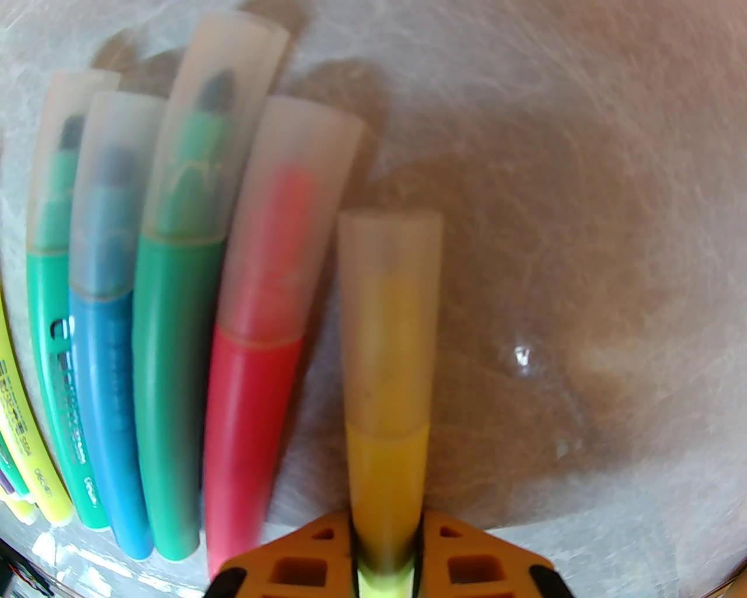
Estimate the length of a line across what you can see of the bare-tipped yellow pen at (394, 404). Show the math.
True size ≈ 1.4 cm
Endpoints: (345, 404), (430, 404)
Size in the image = 430 − 345 = 85 px
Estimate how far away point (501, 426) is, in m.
0.077
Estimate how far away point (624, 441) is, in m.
0.079
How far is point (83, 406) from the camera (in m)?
0.065
